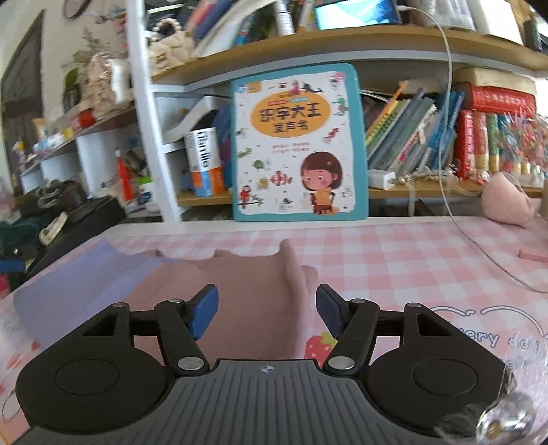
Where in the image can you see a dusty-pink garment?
[253, 291]

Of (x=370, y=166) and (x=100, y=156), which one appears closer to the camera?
(x=370, y=166)

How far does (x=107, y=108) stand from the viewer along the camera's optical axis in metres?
0.488

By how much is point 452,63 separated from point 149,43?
0.662m

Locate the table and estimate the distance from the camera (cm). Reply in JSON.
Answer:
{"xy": [411, 246], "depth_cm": 29.4}

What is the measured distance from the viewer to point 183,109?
61.2 cm

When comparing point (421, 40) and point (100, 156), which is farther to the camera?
point (100, 156)

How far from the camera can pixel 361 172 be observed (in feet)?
1.287

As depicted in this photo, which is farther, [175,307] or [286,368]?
[175,307]

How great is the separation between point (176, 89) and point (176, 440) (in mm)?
654

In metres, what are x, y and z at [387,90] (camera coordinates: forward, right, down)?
(0.491, 0.289, -0.325)

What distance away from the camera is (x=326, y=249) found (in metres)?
0.332

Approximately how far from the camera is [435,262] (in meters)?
0.250

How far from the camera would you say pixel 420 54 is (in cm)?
35.1

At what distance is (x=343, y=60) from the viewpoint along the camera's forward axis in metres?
0.419

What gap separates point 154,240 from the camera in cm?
46.0

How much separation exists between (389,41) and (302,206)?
353mm

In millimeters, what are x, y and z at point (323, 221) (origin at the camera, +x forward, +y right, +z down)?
(416, 97, -10)

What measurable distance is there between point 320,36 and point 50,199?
2.644 ft
